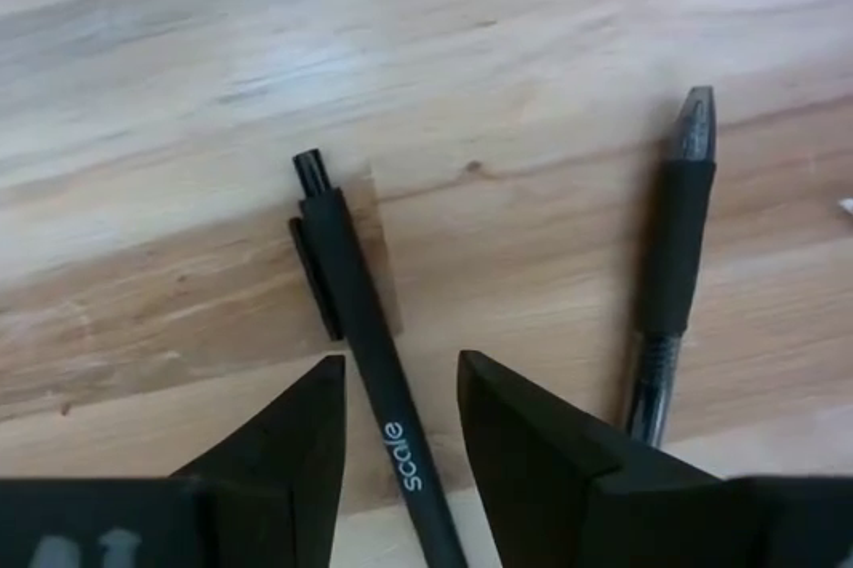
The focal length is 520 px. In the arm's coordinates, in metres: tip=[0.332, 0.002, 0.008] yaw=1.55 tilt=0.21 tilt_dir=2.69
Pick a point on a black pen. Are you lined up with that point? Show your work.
Black pen: at (356, 296)
Where the gripper would land: (391, 359)
Gap right in the image ≈ -0.008 m
Gap up in the image ≈ 0.015 m
Image right, in the arm's axes = (cos(yaw), sin(yaw)) = (cos(1.55), sin(1.55)) = (0.021, 1.000)
Image up, in the arm's axes = (-sin(yaw), cos(yaw)) = (-1.000, 0.021)
Move = gap right · image right + gap up · image up = -0.008 · (0.021, 1.000) + 0.015 · (-1.000, 0.021) = (-0.015, -0.008) m
Target = tip + move = (0.332, 0.002) + (-0.015, -0.008) = (0.317, -0.006) m
Distance to move = √((-0.015)² + (-0.008)²) = 0.017 m
Lined up (within 0.02 m)? 0.017 < 0.02, so yes
